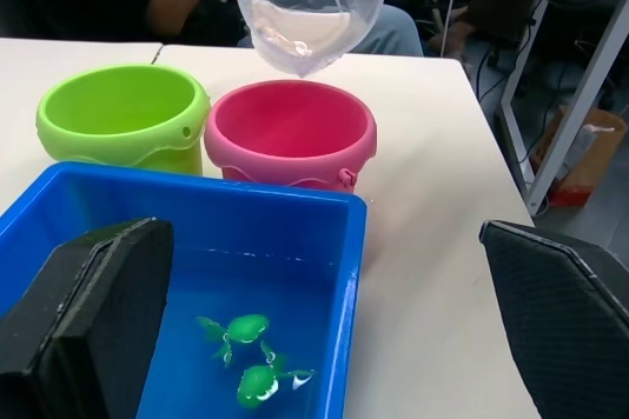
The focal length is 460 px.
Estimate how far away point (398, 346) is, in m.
0.29
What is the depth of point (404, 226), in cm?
38.1
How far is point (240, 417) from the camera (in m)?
0.24
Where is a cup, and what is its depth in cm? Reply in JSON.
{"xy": [114, 111], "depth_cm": 36.3}
